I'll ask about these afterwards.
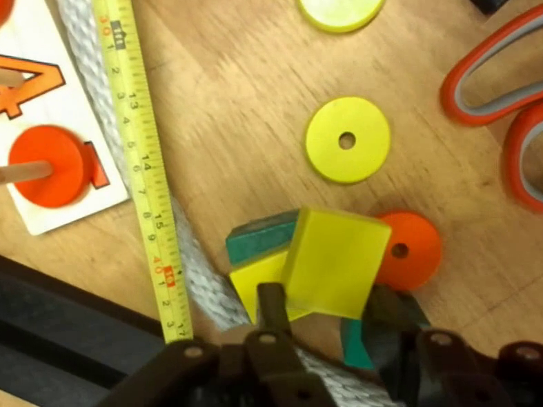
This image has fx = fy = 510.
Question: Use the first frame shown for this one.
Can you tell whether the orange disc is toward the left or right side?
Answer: left

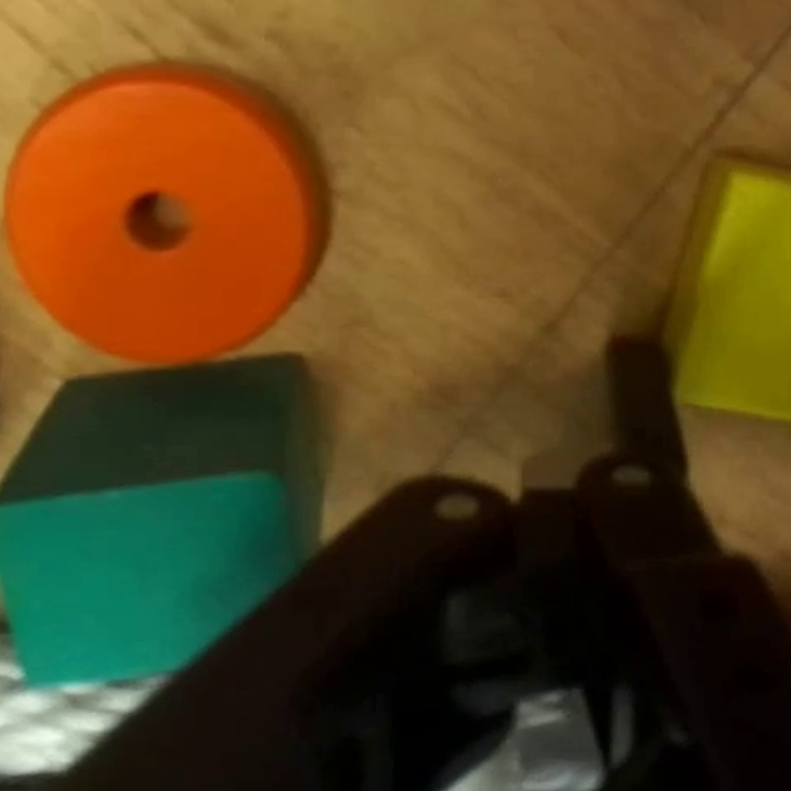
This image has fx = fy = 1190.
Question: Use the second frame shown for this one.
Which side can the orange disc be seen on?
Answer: left

